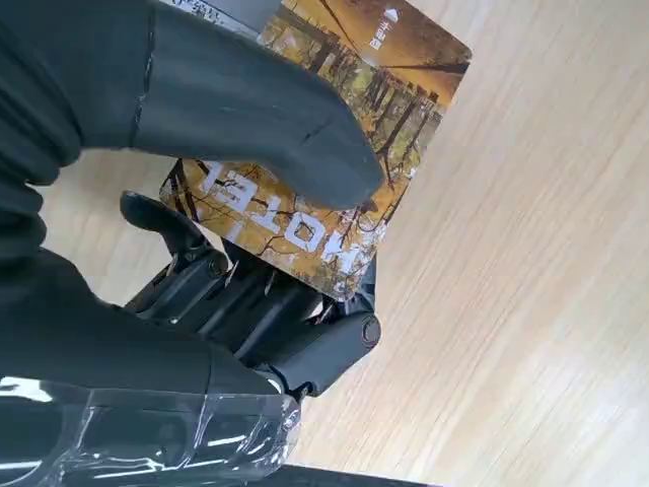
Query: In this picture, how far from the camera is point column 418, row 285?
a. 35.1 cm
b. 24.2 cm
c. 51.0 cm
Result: b. 24.2 cm
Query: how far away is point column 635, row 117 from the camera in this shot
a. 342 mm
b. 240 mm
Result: b. 240 mm
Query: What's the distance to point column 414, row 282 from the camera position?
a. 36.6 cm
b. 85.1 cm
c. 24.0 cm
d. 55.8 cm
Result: c. 24.0 cm
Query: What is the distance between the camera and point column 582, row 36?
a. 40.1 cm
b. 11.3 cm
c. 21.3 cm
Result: c. 21.3 cm
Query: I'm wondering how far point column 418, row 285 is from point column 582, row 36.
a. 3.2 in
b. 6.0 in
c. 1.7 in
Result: b. 6.0 in
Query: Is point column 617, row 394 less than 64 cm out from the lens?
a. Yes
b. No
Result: a. Yes
